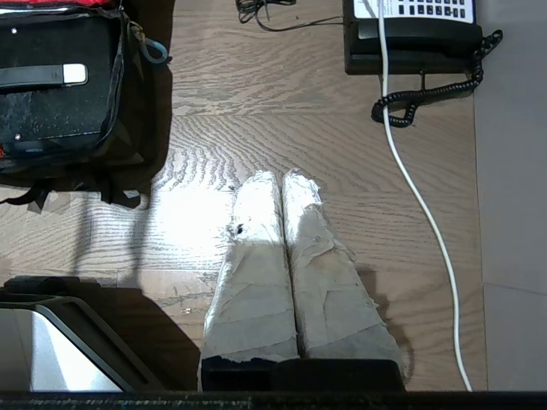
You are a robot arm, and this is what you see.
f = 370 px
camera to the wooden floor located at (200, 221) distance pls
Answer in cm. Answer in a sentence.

Measured from the camera, the wooden floor located at (200, 221) is 62.5 cm away.

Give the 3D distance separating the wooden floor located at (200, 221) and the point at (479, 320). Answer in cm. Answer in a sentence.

As the crow flies, the wooden floor located at (200, 221) to the point at (479, 320) is 49.5 cm.

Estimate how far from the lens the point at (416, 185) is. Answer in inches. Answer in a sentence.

The z-distance from the camera to the point at (416, 185) is 25.3 in.

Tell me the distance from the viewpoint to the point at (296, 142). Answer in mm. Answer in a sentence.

The depth of the point at (296, 142) is 643 mm.

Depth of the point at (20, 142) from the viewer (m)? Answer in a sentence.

Looking through the camera, the point at (20, 142) is about 0.471 m away.

